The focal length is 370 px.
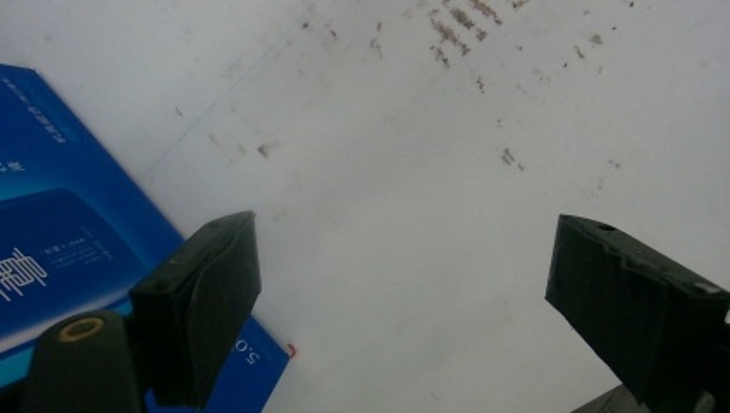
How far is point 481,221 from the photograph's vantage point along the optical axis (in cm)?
22.2

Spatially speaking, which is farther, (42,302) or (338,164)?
(338,164)

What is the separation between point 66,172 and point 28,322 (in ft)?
0.297

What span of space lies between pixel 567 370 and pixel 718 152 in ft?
0.501

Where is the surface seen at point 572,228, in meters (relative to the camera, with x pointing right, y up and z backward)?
(0.050, -0.005, -0.089)

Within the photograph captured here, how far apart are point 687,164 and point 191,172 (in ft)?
0.946

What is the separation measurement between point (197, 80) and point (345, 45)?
0.299ft

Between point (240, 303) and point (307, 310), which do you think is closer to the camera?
point (240, 303)

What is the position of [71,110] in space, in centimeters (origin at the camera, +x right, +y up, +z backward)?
(-18.2, 5.9, -23.0)

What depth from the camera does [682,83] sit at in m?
0.196

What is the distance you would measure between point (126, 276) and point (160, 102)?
10.7 centimetres

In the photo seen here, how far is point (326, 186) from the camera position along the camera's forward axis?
227 millimetres

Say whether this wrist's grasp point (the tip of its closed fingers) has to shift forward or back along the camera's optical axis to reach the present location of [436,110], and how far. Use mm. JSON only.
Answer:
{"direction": "forward", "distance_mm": 99}

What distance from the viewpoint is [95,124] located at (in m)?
0.233

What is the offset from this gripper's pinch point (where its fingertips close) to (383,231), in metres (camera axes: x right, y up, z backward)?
(0.001, -0.009, -0.116)

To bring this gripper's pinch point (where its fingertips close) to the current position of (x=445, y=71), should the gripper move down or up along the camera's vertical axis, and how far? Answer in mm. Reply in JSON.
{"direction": "up", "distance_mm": 82}

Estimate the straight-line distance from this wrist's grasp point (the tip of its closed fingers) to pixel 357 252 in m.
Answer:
0.123

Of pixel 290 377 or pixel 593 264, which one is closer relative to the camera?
pixel 593 264

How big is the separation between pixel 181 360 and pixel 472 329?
0.205 m

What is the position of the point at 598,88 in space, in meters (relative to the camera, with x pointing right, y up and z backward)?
(0.127, 0.064, -0.201)

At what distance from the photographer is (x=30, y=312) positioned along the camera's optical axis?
0.464ft

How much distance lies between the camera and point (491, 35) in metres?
0.201

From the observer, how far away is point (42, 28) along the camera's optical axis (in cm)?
22.5

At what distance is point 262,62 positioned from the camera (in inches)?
8.49

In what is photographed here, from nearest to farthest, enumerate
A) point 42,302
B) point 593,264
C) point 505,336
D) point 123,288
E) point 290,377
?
point 593,264, point 42,302, point 123,288, point 505,336, point 290,377

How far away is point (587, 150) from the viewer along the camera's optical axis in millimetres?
208

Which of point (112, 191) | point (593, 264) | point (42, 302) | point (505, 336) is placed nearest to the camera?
point (593, 264)
